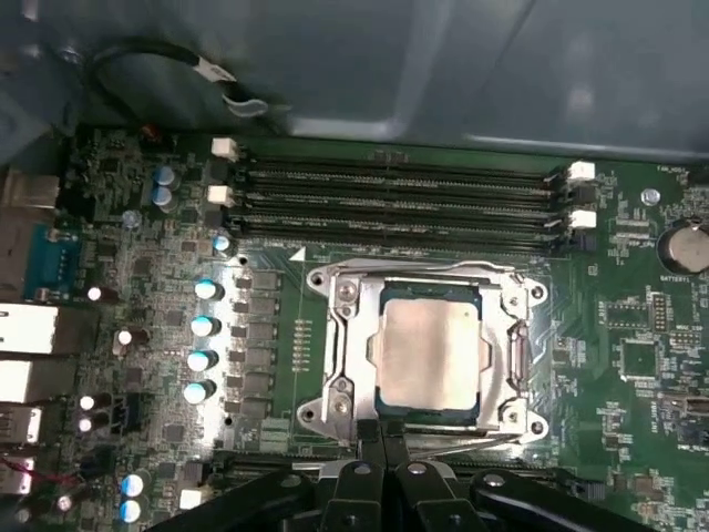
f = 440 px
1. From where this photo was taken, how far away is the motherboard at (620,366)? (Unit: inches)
The depth is 7.3 in.
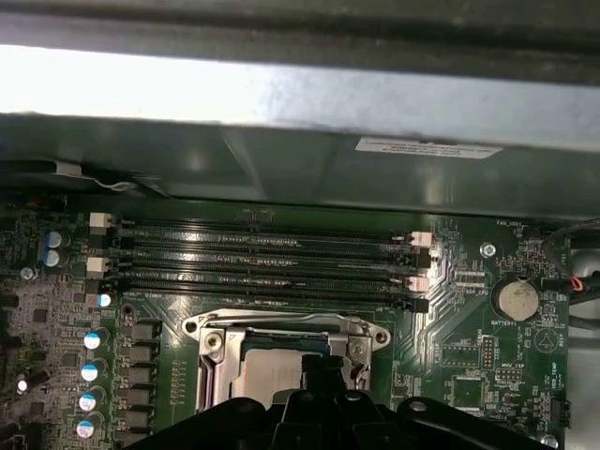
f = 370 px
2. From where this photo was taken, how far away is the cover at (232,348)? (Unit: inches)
The depth is 7.0 in.
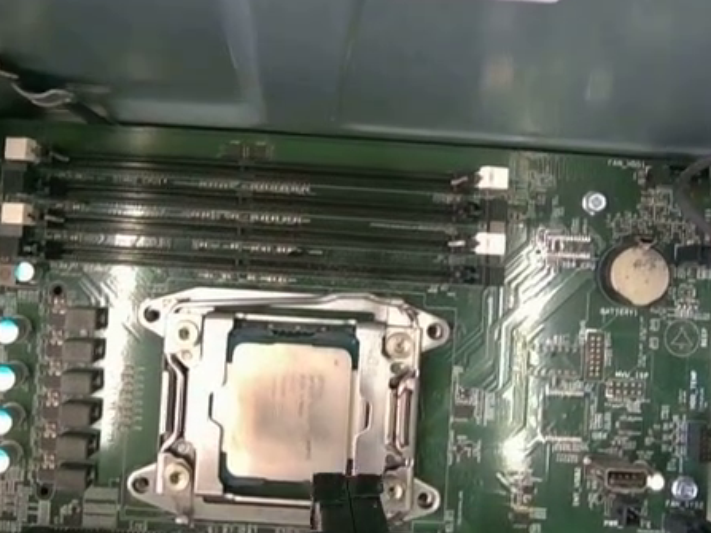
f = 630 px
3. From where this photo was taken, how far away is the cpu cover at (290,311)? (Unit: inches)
The depth is 8.1 in.
